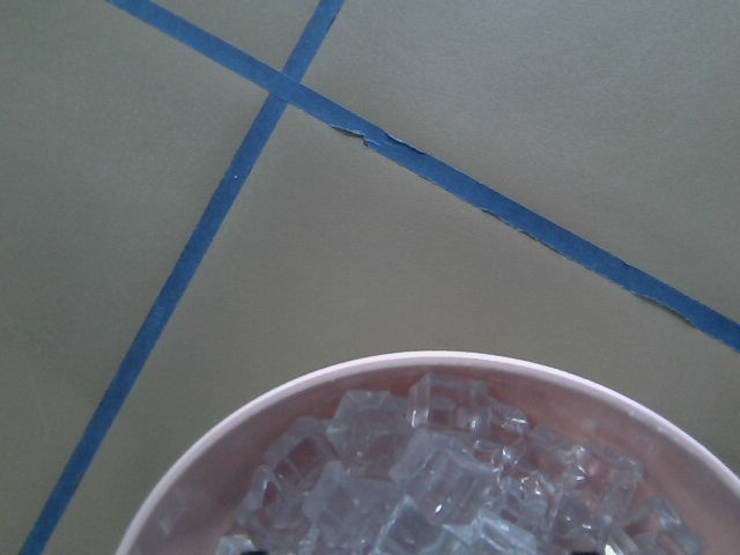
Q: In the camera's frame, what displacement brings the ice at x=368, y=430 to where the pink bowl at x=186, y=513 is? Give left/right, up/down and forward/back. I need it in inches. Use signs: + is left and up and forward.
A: [2.3, -0.8, -0.7]
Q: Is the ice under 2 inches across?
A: yes
